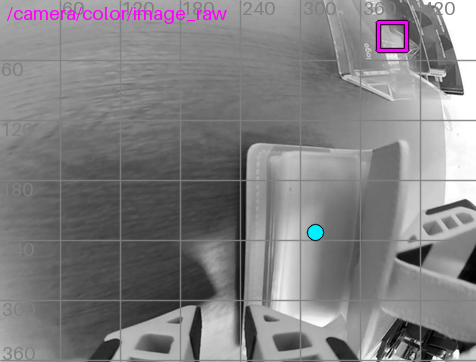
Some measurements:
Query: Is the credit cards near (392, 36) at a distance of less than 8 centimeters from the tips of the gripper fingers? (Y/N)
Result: N.
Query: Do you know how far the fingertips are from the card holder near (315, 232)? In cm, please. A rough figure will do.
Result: 5
